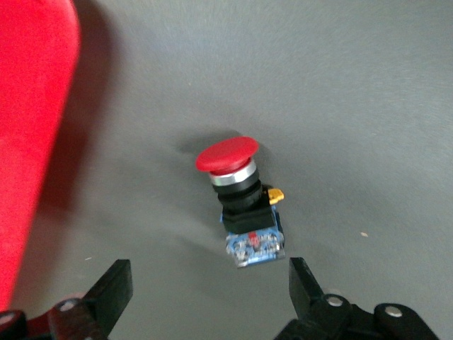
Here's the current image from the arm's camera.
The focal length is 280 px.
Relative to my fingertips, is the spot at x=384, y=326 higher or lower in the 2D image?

Lower

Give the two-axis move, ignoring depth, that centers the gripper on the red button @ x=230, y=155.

Right by 1.1 cm, then up by 7.3 cm

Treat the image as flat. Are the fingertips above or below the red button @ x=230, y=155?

Below

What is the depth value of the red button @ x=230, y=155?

15.4 cm

